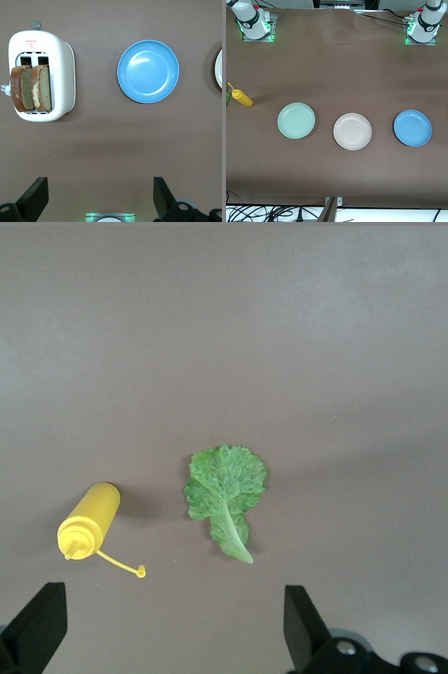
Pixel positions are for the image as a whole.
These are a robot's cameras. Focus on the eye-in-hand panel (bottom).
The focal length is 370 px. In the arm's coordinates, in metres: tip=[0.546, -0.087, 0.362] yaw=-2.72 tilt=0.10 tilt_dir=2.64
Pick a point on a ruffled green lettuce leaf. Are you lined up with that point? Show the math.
Ruffled green lettuce leaf: at (225, 486)
Spot straight below the gripper: (177, 450)
Error right in the picture ~ 0.065 m
Error up in the picture ~ -0.050 m
Picture right, in the arm's axes = (cos(yaw), sin(yaw)) = (cos(-2.72), sin(-2.72)) = (-0.912, -0.409)
Picture up, in the arm's axes = (-sin(yaw), cos(yaw)) = (0.409, -0.912)
Move = error right * picture right + error up * picture up = 0.065 * (-0.912, -0.409) + (-0.050) * (0.409, -0.912) = (-0.080, 0.019) m
Target = tip + move = (0.546, -0.087) + (-0.080, 0.019) = (0.466, -0.068) m
Length of the move = sqrt((-0.080)**2 + 0.019**2) = 0.082 m
Lined up (within 0.02 m)? 0.082 >= 0.02, so no
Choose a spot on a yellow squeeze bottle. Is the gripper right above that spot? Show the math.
Yellow squeeze bottle: at (91, 519)
Spot straight below the gripper: (177, 450)
Error right in the picture ~ -0.093 m
Error up in the picture ~ -0.049 m
Picture right, in the arm's axes = (cos(yaw), sin(yaw)) = (cos(-2.72), sin(-2.72)) = (-0.912, -0.409)
Picture up, in the arm's axes = (-sin(yaw), cos(yaw)) = (0.409, -0.912)
Move = error right * picture right + error up * picture up = -0.093 * (-0.912, -0.409) + (-0.049) * (0.409, -0.912) = (0.065, 0.083) m
Target = tip + move = (0.546, -0.087) + (0.065, 0.083) = (0.611, -0.004) m
Length of the move = sqrt(0.065**2 + 0.083**2) = 0.105 m
Lined up (within 0.02 m)? 0.105 >= 0.02, so no
